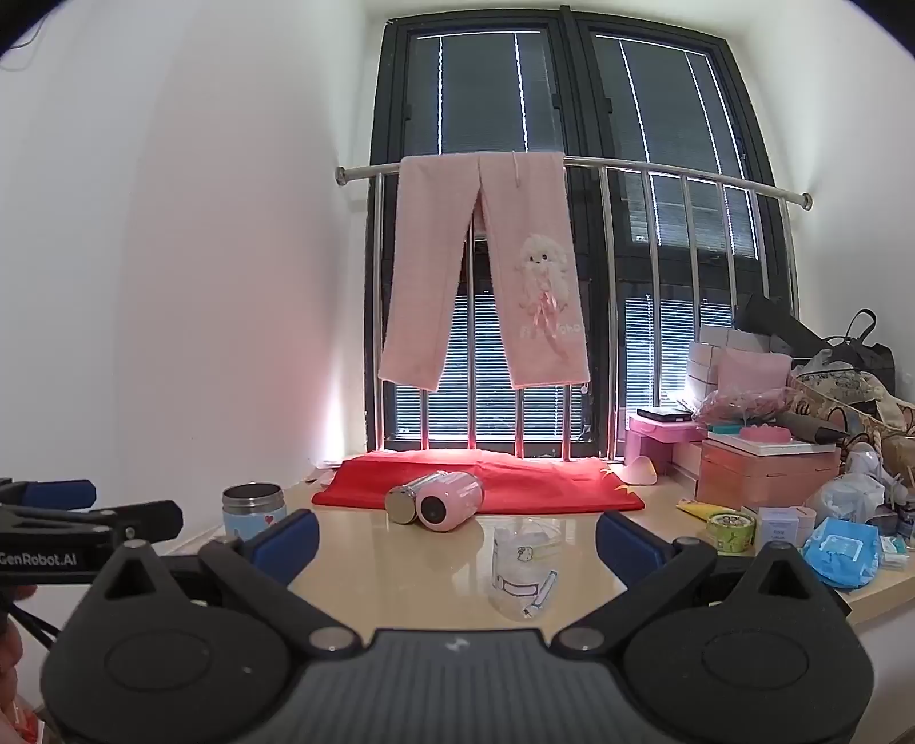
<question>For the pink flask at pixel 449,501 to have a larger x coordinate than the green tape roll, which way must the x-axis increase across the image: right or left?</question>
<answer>left</answer>
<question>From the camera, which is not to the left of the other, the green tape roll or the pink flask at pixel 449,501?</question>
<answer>the green tape roll</answer>
